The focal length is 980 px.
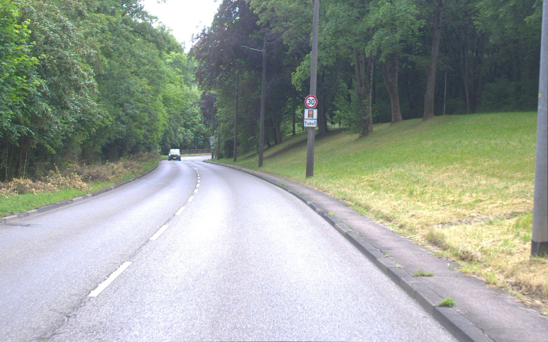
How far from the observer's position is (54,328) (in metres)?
8.38

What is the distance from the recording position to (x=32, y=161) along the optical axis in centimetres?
3772

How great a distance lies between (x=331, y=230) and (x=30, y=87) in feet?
42.1

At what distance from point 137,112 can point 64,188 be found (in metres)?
42.0

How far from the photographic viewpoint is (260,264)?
1302 cm

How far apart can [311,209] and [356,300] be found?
561 inches

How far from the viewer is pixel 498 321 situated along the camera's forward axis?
841 centimetres

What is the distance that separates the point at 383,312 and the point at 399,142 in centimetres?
4237

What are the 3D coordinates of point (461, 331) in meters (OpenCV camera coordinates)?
(1.56, 1.34, 8.06)

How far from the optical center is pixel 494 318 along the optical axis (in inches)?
333

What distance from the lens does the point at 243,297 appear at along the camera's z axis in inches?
403

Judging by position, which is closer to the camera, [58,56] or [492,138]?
[58,56]

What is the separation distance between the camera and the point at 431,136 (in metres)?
47.8

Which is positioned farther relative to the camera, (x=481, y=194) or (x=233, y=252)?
(x=481, y=194)

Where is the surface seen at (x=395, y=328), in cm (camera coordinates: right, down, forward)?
(108, 140, 855)

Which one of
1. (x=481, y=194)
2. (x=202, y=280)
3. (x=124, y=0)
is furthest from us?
(x=124, y=0)

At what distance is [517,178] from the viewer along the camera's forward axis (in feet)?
79.3

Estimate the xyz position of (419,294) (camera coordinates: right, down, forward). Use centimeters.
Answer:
(153, 130, 1011)

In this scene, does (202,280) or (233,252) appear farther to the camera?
(233,252)

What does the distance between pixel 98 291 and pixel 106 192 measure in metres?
23.6

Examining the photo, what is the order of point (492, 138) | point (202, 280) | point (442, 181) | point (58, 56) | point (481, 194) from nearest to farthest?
point (202, 280) < point (481, 194) < point (442, 181) < point (58, 56) < point (492, 138)

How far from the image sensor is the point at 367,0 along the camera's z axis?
57.7m

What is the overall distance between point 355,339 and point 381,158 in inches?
1454
